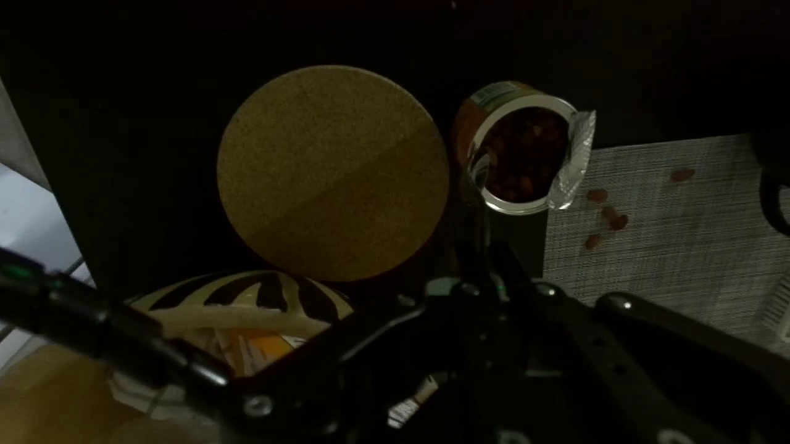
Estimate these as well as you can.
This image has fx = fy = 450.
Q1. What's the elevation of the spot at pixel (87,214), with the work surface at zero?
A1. Its height is 0.0 centimeters.

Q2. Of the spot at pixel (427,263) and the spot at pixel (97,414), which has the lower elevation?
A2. It's the spot at pixel (427,263).

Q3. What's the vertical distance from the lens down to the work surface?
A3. The camera is at 34.5 centimeters.

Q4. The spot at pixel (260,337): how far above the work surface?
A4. It's 15.3 centimeters up.

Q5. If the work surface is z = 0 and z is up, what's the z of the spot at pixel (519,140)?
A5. Its height is 4.2 centimeters.

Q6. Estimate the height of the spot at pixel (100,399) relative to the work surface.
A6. It's 8.9 centimeters up.

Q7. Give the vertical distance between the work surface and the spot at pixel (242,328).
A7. Its height is 14.9 centimeters.

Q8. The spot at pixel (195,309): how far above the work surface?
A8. Its height is 14.4 centimeters.

